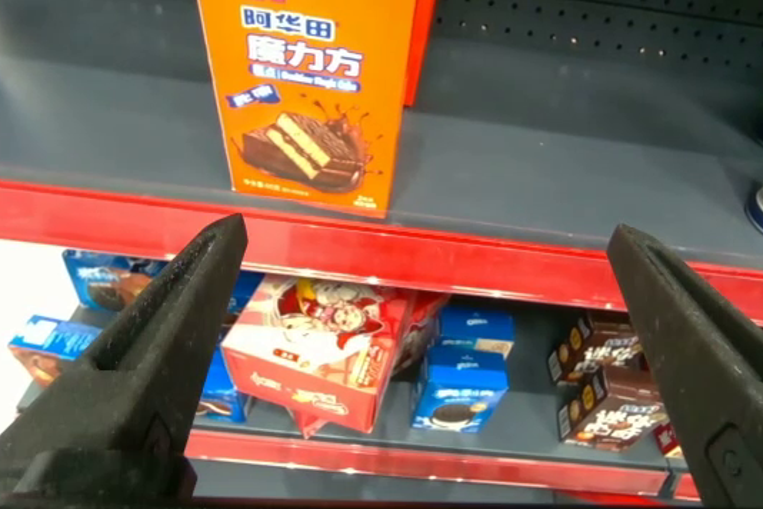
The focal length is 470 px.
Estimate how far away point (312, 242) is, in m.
0.302
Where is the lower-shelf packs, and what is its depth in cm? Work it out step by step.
Pixel: (360, 355)
Edge pixels: (250, 300), (389, 375)
Apparent size = √((389 - 250)² + (375 - 300)²) = 158 px
Real size ≈ 15.7 cm
Depth = focal length × real size / apparent size = 470 × 15.7 / 158 = 46.7 cm
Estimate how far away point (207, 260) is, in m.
0.103
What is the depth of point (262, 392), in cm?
46.3
